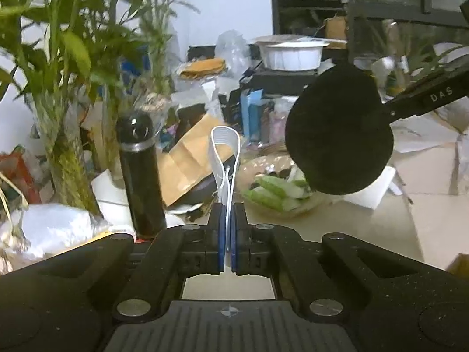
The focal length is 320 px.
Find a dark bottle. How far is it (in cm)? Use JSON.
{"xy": [135, 130], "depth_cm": 48.4}
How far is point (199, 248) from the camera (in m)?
0.098
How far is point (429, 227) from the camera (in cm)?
111.9
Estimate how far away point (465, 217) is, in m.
1.118
